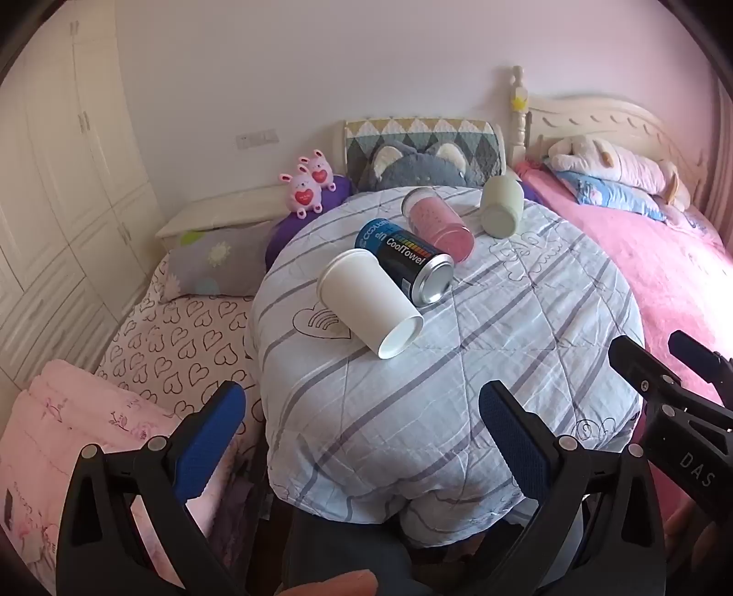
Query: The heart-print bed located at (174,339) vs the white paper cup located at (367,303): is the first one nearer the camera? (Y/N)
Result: N.
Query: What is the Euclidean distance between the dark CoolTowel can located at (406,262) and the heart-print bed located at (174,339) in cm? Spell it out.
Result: One hundred one centimetres.
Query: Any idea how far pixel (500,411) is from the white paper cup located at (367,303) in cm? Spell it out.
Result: Seventeen centimetres.
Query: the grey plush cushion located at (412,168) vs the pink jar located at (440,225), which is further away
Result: The grey plush cushion.
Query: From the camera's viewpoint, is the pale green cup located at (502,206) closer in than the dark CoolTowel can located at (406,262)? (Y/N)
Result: N.
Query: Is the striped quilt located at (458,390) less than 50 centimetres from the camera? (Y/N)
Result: Y.
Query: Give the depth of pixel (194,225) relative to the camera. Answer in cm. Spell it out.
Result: One hundred twenty-six centimetres.
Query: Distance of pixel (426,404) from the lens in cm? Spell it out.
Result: Twenty-two centimetres.
